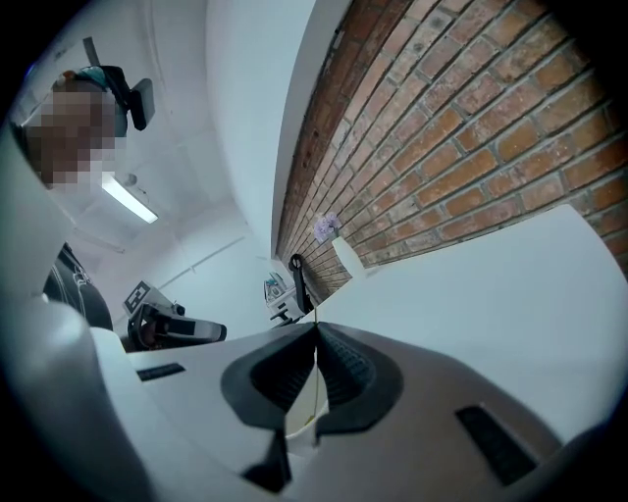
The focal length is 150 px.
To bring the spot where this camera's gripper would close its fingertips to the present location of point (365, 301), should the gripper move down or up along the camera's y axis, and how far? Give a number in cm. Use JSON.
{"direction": "down", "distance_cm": 11.2}

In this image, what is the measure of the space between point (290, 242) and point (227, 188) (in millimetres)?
2246

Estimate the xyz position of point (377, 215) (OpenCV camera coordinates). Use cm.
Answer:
(24.1, -13.8, 54.4)

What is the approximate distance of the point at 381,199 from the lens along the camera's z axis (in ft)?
1.616

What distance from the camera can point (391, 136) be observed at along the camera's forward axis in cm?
34.1

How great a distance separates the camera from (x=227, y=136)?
1.171 meters

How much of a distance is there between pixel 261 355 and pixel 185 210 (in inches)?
146.22

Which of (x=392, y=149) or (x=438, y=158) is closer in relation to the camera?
(x=438, y=158)

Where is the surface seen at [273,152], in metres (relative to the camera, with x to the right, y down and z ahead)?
(-0.207, -0.485, 0.639)

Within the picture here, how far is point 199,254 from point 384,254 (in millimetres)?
3339

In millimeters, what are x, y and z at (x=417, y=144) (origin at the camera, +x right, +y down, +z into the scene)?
(271, -282, 297)

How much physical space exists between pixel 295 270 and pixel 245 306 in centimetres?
177.6

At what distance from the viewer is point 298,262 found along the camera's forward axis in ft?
5.535

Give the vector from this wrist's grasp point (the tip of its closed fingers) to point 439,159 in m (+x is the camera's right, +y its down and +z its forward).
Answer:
(0.320, -0.285, 0.168)

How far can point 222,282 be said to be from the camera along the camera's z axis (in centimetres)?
261.3

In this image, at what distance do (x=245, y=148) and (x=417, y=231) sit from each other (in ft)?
3.927

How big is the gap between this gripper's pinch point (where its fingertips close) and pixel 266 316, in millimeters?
2999

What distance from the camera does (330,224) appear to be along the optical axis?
595 millimetres

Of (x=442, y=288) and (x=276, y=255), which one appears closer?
(x=442, y=288)

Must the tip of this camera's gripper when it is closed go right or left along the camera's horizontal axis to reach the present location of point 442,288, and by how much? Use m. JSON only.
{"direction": "right", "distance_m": 0.277}

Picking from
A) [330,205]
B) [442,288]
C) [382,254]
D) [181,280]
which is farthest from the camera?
[181,280]

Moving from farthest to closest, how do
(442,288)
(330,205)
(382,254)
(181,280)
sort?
(181,280) → (330,205) → (382,254) → (442,288)

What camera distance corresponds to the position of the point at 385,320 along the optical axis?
1.004ft

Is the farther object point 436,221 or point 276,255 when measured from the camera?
point 276,255

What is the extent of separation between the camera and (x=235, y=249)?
2865 mm

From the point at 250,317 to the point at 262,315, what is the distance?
0.761ft

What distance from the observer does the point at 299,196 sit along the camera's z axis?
38.45 inches
